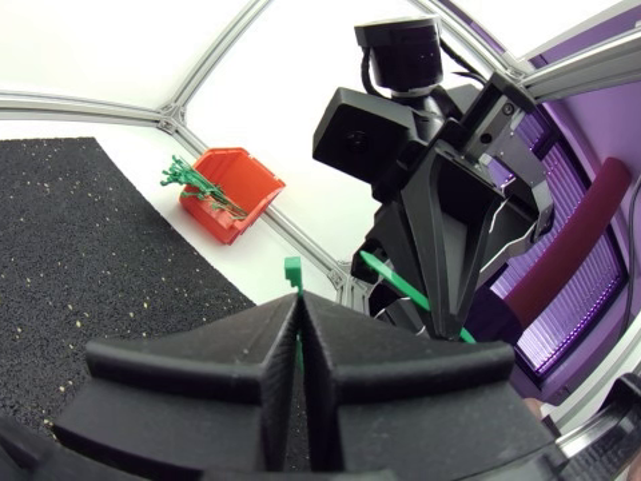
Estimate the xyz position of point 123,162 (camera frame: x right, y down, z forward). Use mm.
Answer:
(-373, -144, 474)

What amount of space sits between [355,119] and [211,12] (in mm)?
715

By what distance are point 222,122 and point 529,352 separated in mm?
3678

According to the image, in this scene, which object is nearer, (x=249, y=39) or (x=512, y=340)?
(x=249, y=39)

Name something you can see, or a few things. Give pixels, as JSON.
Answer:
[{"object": "red box", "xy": [233, 202]}]

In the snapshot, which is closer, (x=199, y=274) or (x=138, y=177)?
(x=199, y=274)

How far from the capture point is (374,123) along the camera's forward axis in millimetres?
159

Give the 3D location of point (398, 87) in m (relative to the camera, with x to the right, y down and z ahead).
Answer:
(0.058, -0.108, 0.192)

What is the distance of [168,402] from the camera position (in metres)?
0.036

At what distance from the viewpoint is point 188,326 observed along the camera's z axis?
0.323m

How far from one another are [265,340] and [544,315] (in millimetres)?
3622

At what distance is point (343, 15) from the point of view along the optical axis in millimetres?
658

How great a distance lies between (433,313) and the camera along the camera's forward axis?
11.2cm

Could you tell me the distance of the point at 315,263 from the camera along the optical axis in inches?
31.60

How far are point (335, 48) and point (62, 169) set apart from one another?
27.44 inches

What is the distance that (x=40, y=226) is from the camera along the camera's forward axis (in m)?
0.231

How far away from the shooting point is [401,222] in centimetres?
14.9

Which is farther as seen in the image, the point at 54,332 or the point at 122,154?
the point at 122,154
